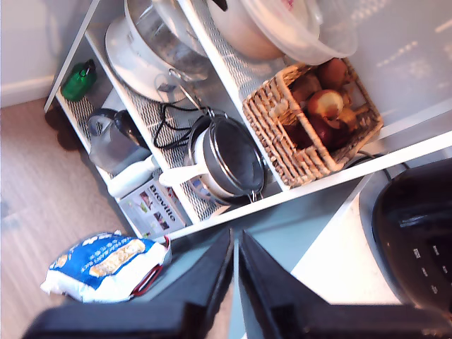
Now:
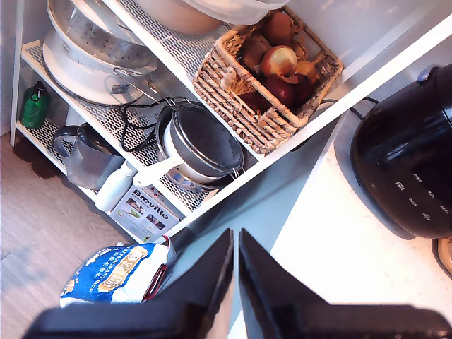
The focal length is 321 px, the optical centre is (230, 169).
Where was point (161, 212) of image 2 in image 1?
[169, 213]
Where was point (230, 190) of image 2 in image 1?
[244, 211]
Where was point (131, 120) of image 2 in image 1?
[167, 119]
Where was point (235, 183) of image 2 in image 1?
[251, 207]
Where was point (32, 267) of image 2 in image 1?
[31, 232]
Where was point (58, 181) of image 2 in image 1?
[78, 156]
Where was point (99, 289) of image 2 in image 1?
[90, 272]
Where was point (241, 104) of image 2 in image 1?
[283, 135]
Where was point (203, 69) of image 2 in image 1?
[257, 93]
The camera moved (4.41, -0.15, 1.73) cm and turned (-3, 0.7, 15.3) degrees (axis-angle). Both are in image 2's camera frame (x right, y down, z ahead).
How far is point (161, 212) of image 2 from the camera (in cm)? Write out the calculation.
Same point in image 1: (169, 213)
Lens distortion: small
Corrected for the turn = (169, 213) rotated by (3, -0.7, -15.3) degrees = (177, 211)
Disparity in x = 177 - 161 = 16 px
Pixels from centre = 177 - 230 = -53 px
Depth = (focal length * move right - pixels from centre * move ahead) / disparity = (321 * 4.41 - (-53) * 1.73) / 16 = (1415.61 - (-91.69)) / 16 = 1507.3 / 16 = 94.2 cm
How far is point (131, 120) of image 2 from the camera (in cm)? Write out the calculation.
Same point in image 1: (167, 119)
Lens distortion: small
Corrected for the turn = (167, 119) rotated by (3, -0.7, -15.3) degrees = (149, 121)
Disparity in x = 149 - 131 = 18 px
Pixels from centre = 149 - 230 = -81 px
Depth = (focal length * move right - pixels from centre * move ahead) / disparity = (321 * 4.41 - (-81) * 1.73) / 18 = (1415.61 - (-140.13)) / 18 = 1555.74 / 18 = 86.4 cm
